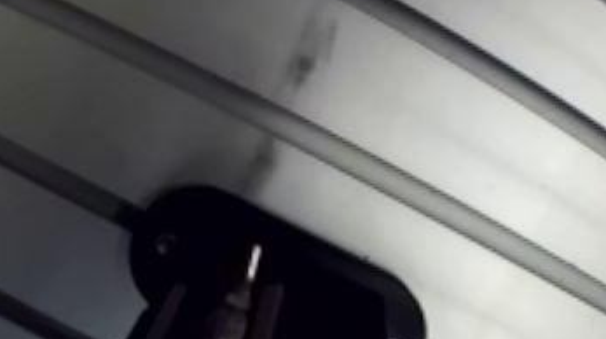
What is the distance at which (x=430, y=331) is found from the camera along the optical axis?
0.23 meters

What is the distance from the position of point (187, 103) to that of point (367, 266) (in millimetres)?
80

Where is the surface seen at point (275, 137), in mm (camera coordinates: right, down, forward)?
(-9, -11, 219)

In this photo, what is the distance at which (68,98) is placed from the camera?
214mm

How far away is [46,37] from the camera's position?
212 millimetres

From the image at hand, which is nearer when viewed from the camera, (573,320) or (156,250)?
(156,250)

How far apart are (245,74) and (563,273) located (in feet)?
0.45

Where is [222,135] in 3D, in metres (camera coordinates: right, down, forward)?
(-0.026, -0.011, 0.218)

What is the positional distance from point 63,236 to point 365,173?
10.6cm

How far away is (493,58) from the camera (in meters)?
0.23

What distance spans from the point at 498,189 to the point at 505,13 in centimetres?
6.1

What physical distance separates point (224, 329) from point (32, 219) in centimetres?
8.8

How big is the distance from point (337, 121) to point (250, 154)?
0.03 m

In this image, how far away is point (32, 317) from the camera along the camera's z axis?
0.746 feet

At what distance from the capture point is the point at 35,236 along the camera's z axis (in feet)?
0.71

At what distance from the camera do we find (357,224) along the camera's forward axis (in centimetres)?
22.3

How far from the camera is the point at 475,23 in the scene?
219mm

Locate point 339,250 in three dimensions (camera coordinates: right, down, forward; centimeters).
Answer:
(1.2, 2.7, 21.8)

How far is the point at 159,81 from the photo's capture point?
0.21 metres
